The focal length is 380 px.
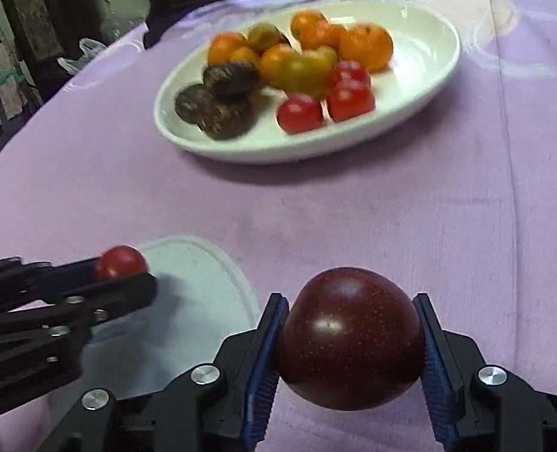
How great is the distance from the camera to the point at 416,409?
134 millimetres

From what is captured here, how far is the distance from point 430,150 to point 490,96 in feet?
0.239

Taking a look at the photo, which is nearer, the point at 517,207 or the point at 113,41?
the point at 517,207

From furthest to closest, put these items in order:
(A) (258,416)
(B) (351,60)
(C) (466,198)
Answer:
1. (B) (351,60)
2. (C) (466,198)
3. (A) (258,416)

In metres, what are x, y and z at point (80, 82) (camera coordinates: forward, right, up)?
(0.518, -0.328, 0.219)

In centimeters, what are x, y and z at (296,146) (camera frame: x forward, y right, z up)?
(20.8, 0.9, 4.4)

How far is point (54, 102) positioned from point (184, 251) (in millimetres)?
458

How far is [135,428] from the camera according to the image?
0.069m

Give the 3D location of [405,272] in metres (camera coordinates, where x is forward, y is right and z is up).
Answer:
(0.176, 0.061, -0.023)

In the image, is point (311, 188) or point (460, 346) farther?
point (311, 188)

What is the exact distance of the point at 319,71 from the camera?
25.9 centimetres

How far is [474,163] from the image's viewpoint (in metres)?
0.202

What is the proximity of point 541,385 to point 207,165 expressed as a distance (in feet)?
0.820

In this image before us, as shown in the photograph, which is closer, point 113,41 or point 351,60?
point 351,60

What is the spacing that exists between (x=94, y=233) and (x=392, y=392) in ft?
0.843

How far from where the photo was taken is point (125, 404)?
77 millimetres

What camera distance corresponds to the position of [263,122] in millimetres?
280

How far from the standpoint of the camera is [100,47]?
112.6 centimetres

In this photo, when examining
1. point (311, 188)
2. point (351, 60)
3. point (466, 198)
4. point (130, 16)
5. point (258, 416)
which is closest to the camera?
point (258, 416)

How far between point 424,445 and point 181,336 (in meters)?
0.131

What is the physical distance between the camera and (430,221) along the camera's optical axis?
7.45 inches

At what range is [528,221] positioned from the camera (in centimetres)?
16.5

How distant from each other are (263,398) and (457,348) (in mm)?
49
